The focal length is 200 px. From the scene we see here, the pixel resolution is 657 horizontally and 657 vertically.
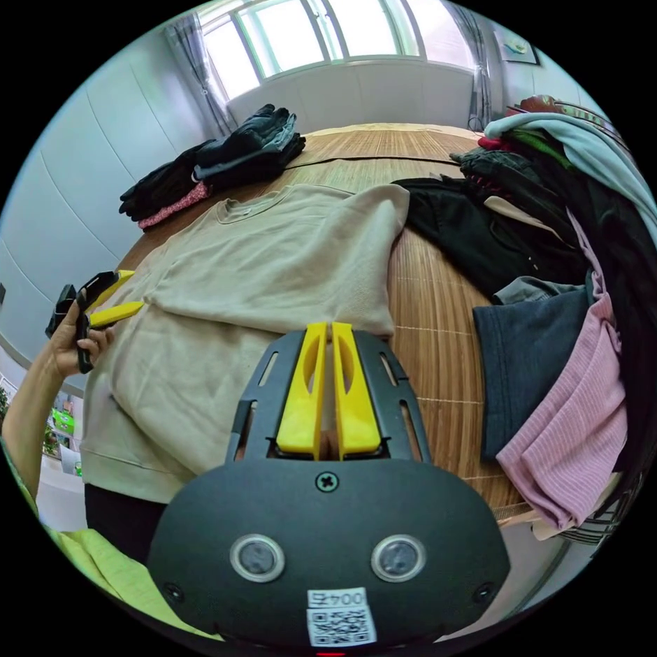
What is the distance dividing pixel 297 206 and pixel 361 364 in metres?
0.30

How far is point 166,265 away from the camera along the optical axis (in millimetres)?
302

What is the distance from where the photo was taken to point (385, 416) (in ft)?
0.22

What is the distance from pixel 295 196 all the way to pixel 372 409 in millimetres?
363

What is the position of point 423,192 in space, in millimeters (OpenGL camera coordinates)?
(133, 194, -220)

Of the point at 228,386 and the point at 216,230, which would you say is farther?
the point at 216,230

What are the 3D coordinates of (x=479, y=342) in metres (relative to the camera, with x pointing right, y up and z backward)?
(0.131, -0.011, -0.140)

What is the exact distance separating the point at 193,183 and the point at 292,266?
0.59 meters

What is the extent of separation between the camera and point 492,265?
156 millimetres

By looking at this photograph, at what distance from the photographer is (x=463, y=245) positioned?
0.18 m

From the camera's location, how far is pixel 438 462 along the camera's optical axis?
0.345ft

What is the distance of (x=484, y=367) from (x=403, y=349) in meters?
0.07

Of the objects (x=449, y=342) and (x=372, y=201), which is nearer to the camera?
(x=449, y=342)

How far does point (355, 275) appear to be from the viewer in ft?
0.56

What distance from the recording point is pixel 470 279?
6.73 inches

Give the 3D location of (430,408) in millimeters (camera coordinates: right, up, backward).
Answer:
(75, -58, -125)

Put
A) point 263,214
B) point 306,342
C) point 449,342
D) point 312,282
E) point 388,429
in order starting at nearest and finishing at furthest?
point 388,429 → point 306,342 → point 449,342 → point 312,282 → point 263,214

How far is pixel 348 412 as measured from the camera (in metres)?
0.07

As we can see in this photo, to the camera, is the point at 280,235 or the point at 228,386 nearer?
the point at 228,386

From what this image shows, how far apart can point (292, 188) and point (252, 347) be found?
1.062ft

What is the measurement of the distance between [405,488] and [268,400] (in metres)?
0.06

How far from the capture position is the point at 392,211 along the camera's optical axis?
0.21 m

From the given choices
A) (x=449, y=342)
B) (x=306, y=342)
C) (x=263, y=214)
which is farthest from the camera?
(x=263, y=214)
